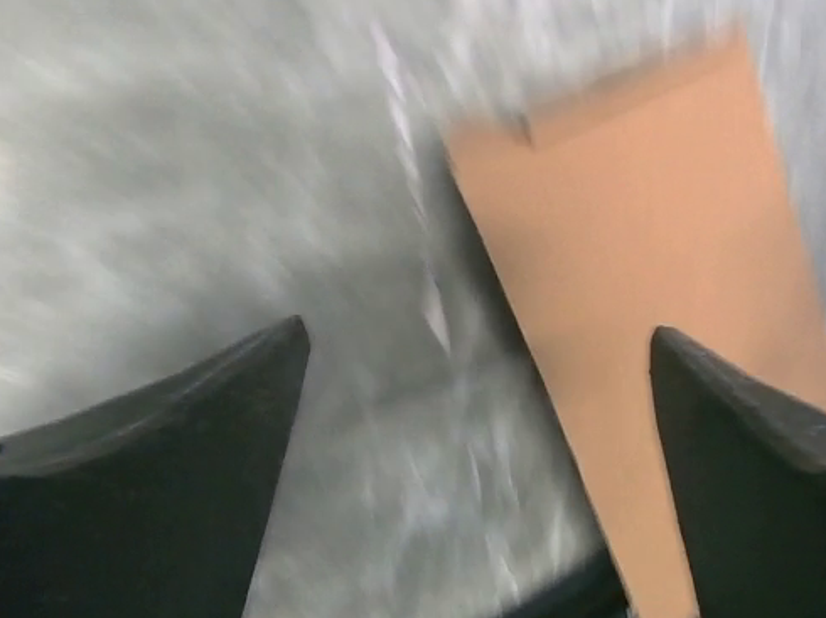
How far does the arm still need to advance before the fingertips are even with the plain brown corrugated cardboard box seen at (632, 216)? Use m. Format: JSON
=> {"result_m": 0.084}
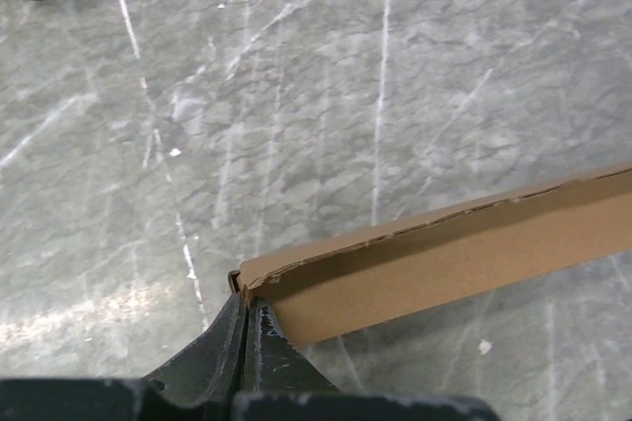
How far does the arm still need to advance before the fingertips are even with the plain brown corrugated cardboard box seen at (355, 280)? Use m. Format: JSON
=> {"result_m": 0.005}
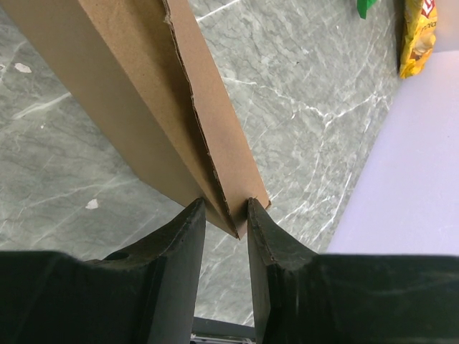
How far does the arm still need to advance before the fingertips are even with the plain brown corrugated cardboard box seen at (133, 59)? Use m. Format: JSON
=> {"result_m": 0.016}
